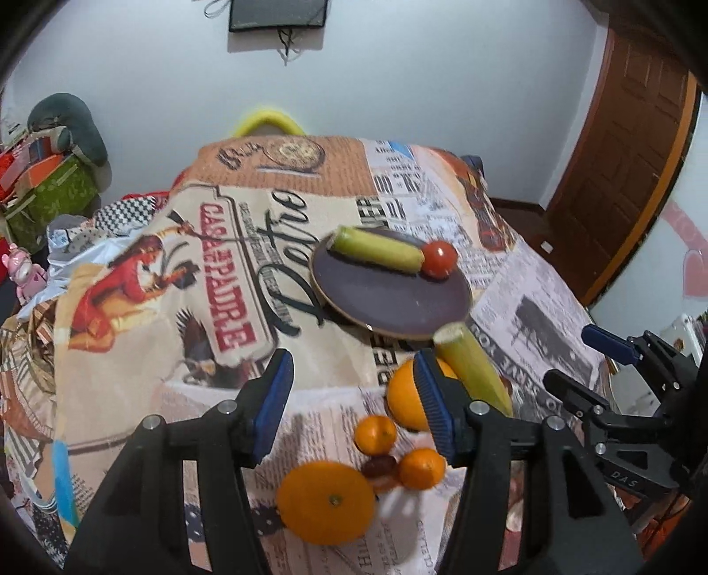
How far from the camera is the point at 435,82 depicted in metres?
1.044

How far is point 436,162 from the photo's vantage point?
1.745 ft

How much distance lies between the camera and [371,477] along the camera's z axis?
0.576 feet

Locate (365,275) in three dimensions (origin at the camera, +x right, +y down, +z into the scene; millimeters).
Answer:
(12, -12, 322)

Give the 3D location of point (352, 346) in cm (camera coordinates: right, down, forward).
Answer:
(-0.2, 5.8, 25.4)

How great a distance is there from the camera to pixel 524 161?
1.514 metres

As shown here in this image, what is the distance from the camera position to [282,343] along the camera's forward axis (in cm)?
24.0

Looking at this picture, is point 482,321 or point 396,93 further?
point 396,93

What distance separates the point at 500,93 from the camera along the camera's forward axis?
1110 millimetres

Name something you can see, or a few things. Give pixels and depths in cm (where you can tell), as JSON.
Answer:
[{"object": "printed cloth", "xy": [176, 288], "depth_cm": 25.1}, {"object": "wooden door", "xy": [620, 176]}]

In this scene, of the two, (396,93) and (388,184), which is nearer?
(388,184)

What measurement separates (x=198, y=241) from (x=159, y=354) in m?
0.165

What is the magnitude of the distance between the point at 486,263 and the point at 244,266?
0.332 meters

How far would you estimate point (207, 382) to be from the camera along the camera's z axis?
0.205 metres

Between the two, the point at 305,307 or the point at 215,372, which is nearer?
the point at 215,372

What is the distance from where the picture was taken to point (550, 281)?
1.230 ft

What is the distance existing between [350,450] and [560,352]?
1.006ft

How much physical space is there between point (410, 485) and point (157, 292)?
11.99 inches
